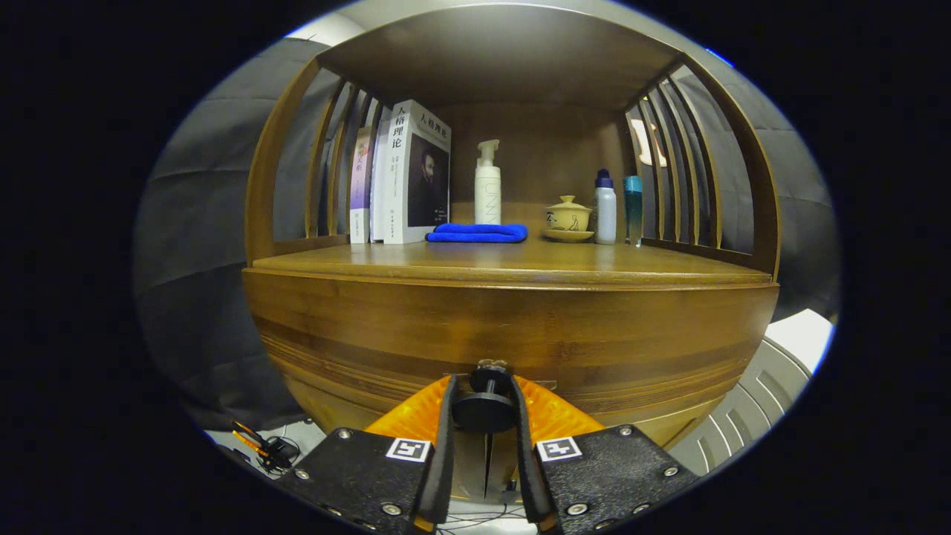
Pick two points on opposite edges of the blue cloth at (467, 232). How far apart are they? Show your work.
Physical size ≈ 13.4 cm
Opposite edges: (432, 232), (527, 234)
Size in the image = sqrt((527 - 432)^2 + (234 - 232)^2) = 95 px
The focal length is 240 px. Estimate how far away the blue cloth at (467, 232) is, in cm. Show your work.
Depth = focal length * physical size / size in the image = 240 * 13.4 / 95 = 33.9 cm
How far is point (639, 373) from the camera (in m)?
0.123
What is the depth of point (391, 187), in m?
0.303
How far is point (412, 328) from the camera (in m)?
0.141
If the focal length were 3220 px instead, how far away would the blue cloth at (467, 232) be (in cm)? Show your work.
Depth = focal length * physical size / size in the image = 3220 * 13.4 / 95 = 454.2 cm
